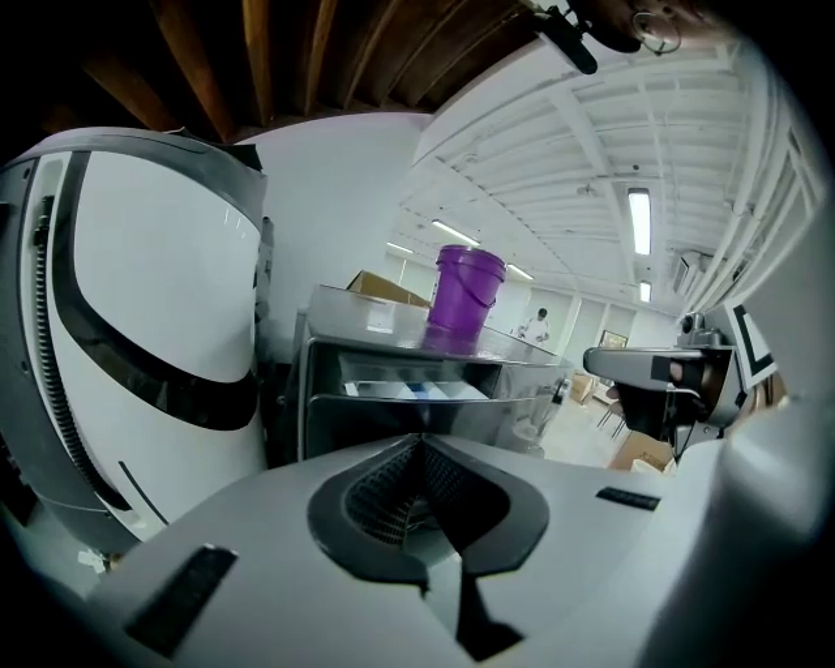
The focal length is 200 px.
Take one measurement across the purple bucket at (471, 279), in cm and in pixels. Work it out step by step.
Physical size ≈ 12.9 cm
Edge pixels: (439, 283), (495, 296)
Apparent size = √((495 − 439)² + (296 − 283)²) = 57 px
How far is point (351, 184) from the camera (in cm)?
121.0
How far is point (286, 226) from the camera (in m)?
1.104
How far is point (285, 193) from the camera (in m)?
1.009
